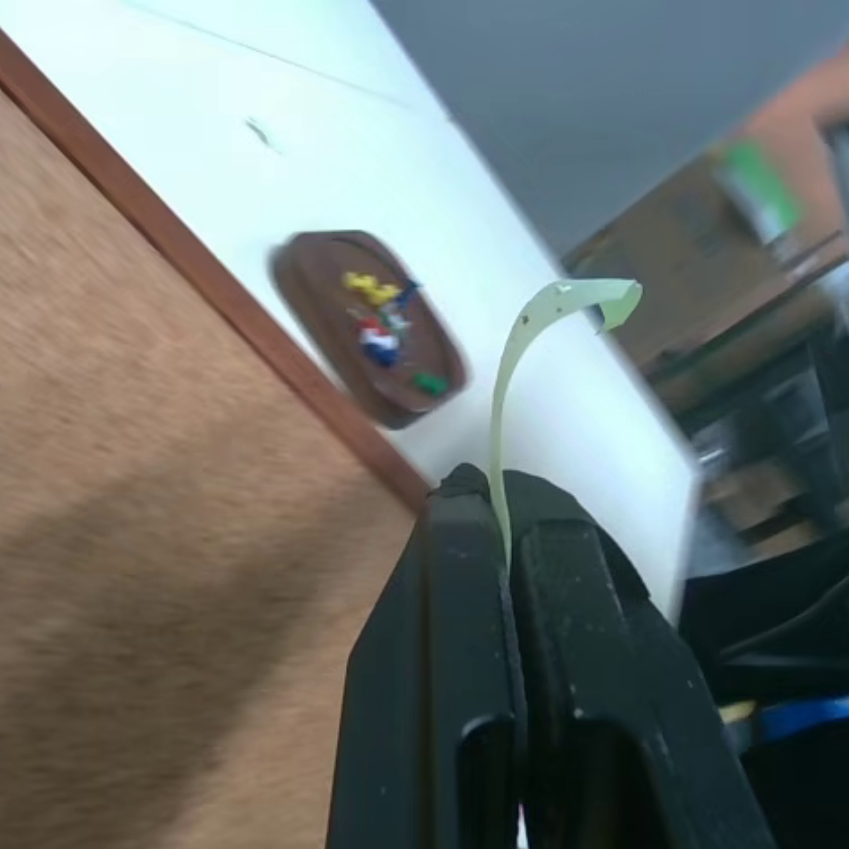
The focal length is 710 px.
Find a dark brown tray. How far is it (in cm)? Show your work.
Pixel: (329, 286)
Edges: (310, 233), (433, 408)
Apparent size = √((433 − 310)² + (408 − 233)²) = 214 px
Actual size ≈ 9.0 cm
Depth = focal length × actual size ÷ apparent size = 710 × 9.0 ÷ 214 = 29.9 cm
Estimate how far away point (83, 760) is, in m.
0.12
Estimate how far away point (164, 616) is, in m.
0.15
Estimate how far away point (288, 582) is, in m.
0.18
